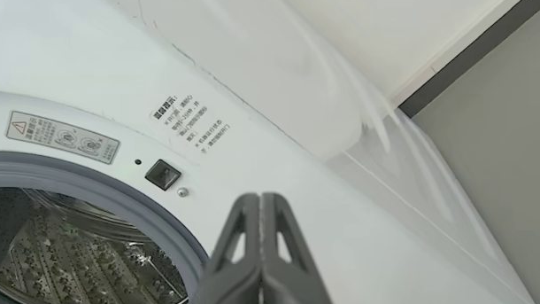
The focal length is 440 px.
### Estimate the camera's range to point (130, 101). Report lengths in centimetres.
Approximately 29.6 centimetres.

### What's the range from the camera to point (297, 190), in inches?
Approximately 13.3 inches.

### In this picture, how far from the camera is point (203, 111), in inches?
Close to 11.9 inches.

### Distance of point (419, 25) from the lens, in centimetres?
That's 88.4 centimetres.

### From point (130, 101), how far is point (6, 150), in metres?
About 0.127 metres, straight-line.

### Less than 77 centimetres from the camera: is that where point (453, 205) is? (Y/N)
Y

